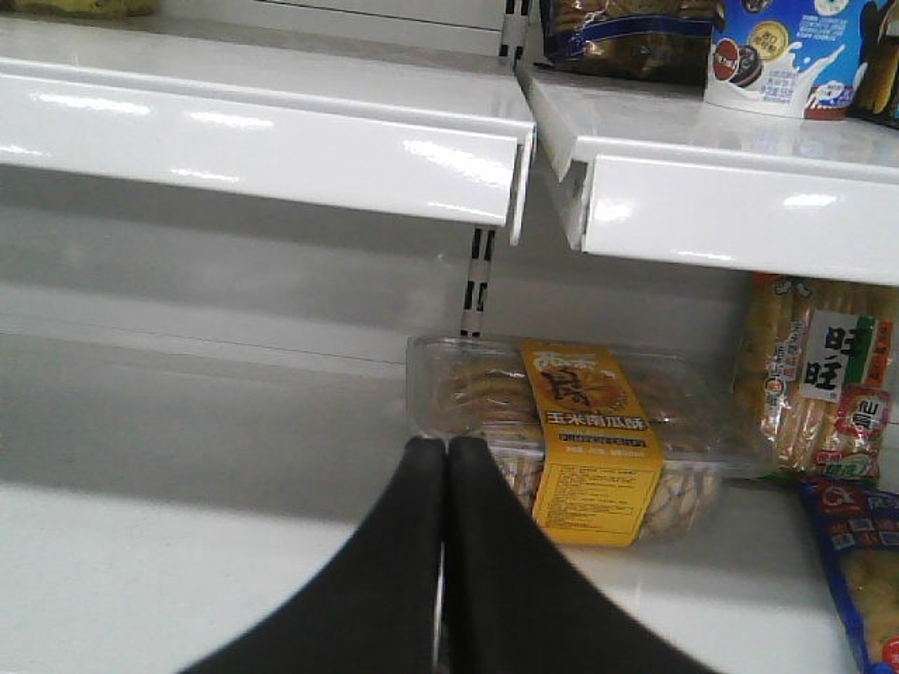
What is the distance that the fingertips are from the yellow label at (604, 450), in inches?
The fingertips are 12.7 inches from the yellow label at (604, 450).
